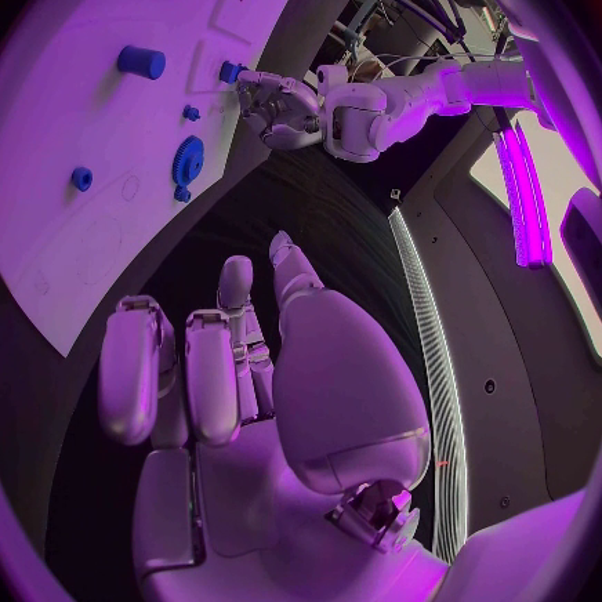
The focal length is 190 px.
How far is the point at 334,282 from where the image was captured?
1179 millimetres

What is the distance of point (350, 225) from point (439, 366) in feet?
4.540

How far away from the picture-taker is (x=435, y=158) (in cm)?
229.9

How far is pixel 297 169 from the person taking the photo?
1.600 m

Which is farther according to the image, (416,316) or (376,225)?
(376,225)

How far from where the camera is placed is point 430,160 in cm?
232.6

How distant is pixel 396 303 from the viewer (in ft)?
5.510

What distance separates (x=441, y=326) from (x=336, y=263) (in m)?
1.265

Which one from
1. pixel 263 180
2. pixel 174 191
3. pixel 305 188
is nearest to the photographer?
pixel 174 191

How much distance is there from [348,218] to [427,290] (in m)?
1.118

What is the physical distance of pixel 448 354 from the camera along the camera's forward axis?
1.403 metres

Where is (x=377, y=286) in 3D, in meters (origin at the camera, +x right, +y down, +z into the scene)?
(0.667, -0.103, 1.541)

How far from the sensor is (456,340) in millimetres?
1374

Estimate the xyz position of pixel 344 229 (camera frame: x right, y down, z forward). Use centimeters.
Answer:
(39.2, -51.1, 160.0)

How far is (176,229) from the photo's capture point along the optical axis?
0.290 metres

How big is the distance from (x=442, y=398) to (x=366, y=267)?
46.19 inches

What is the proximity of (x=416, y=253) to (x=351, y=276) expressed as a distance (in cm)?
145.6

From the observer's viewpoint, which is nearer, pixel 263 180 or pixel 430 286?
pixel 263 180

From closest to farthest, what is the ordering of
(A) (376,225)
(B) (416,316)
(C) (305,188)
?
(C) (305,188) < (B) (416,316) < (A) (376,225)

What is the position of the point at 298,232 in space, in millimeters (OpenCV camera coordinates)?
(-12, -352, 1164)

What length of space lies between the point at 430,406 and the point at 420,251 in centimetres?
152.5

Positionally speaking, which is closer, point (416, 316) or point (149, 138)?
point (149, 138)

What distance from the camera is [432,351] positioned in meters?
1.550
